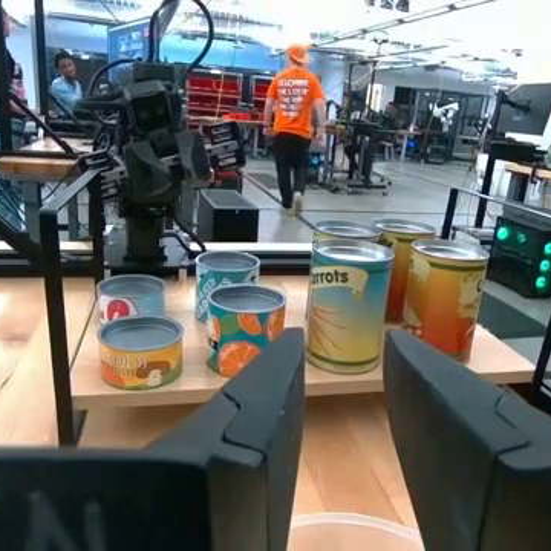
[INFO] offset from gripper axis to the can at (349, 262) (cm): 3 to the right; 7 down
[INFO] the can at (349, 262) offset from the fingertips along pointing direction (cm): 27
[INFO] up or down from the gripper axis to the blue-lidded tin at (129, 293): down
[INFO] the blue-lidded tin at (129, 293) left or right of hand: left
